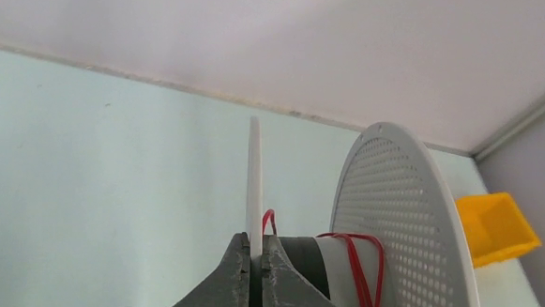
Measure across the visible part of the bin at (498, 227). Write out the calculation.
Physical size ≈ 13.6 cm
Edges: (490, 194), (508, 260)
Size in the image = √((508 − 490)² + (260 − 194)²) = 68 px
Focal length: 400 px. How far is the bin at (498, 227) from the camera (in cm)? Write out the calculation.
Depth = focal length × physical size ÷ size in the image = 400 × 13.6 ÷ 68 = 80.0 cm
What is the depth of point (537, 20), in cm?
70.0
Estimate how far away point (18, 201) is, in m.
0.500
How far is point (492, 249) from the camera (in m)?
0.825
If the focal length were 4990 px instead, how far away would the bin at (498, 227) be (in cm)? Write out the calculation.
Depth = focal length × physical size ÷ size in the image = 4990 × 13.6 ÷ 68 = 998.0 cm
